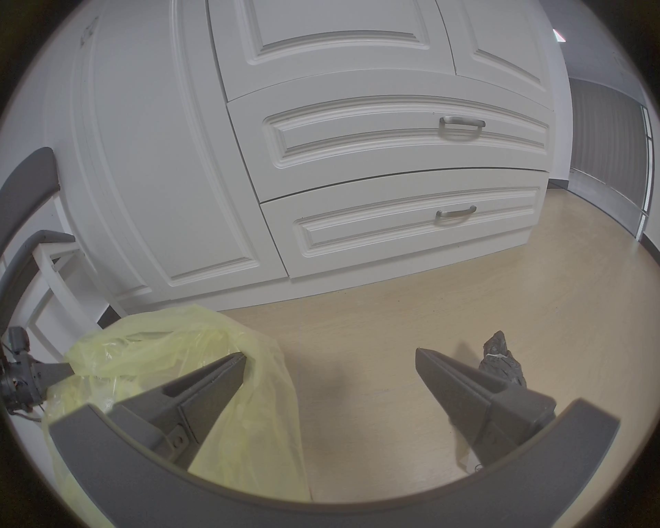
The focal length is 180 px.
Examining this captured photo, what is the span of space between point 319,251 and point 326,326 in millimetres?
165

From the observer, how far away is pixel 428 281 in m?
0.42

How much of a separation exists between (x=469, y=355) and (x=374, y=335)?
18.8 cm

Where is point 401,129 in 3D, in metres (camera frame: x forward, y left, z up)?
(0.241, -0.119, 0.222)

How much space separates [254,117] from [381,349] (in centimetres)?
45.7

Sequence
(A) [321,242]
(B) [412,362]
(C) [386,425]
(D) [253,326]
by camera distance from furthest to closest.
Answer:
(D) [253,326] → (A) [321,242] → (B) [412,362] → (C) [386,425]

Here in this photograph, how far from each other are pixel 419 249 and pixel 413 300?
0.12m

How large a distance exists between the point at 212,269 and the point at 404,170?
46.7 centimetres

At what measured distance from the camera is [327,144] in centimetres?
25.3

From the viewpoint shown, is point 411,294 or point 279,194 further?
point 411,294

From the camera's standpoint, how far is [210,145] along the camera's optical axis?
9.12 inches

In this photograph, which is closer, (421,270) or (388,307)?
(388,307)

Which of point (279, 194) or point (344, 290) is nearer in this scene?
point (279, 194)

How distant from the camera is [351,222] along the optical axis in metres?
0.34

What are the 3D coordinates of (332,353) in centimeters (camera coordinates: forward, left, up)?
(32.9, -0.6, -17.6)

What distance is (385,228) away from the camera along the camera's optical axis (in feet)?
1.17

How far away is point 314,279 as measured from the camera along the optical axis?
1.426ft

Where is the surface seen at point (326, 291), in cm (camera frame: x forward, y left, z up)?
(46.3, 0.8, -7.1)

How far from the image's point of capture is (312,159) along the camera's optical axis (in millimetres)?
267

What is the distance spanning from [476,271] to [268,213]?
53.2cm

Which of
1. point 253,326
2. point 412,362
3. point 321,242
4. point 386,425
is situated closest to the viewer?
point 386,425

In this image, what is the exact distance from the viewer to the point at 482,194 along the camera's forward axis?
31.5cm

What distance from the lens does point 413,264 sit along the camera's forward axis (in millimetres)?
431
